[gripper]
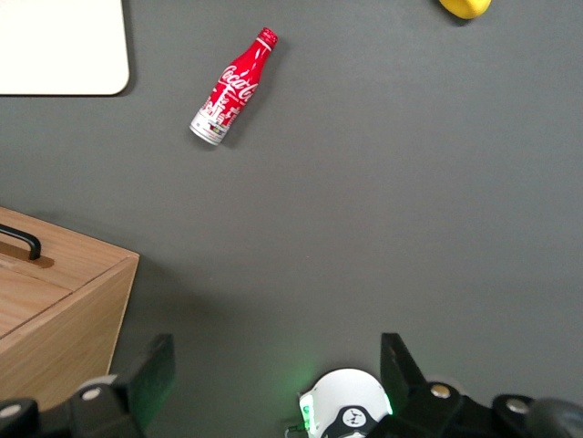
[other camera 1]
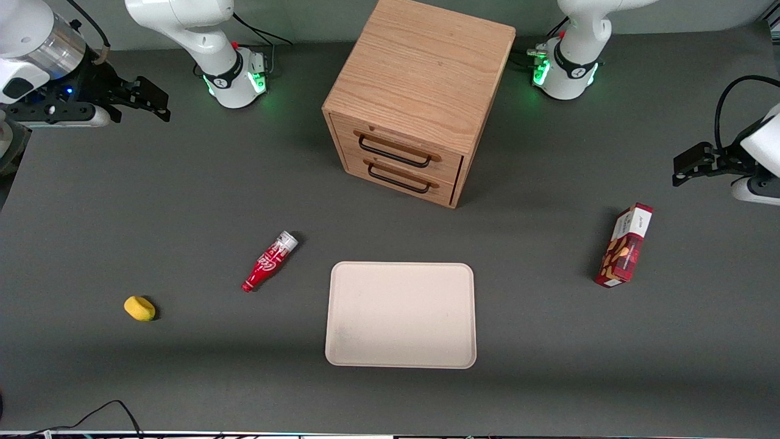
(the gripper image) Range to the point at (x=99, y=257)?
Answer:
561 millimetres.
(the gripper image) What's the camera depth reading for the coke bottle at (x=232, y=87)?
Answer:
512 millimetres.
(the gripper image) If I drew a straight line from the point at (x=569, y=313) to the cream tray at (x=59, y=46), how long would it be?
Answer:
995 millimetres.
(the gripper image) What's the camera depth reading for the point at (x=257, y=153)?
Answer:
583 millimetres.
